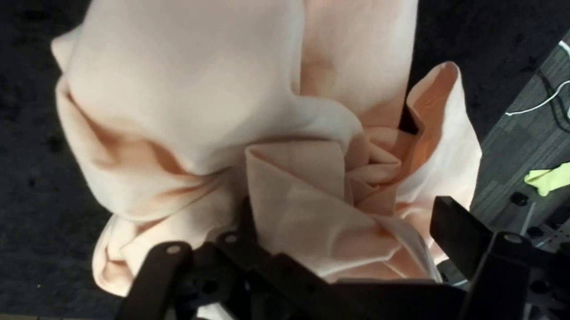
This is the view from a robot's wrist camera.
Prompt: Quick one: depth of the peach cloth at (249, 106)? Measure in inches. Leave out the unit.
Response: 4.9

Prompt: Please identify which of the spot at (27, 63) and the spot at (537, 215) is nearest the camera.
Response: spot at (27, 63)

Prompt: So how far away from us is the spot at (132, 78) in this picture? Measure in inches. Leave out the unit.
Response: 4.6

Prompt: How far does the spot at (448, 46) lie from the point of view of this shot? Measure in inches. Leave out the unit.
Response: 7.1

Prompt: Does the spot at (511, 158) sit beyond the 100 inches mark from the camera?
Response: nope

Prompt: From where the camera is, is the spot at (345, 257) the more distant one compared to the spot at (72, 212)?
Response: nope

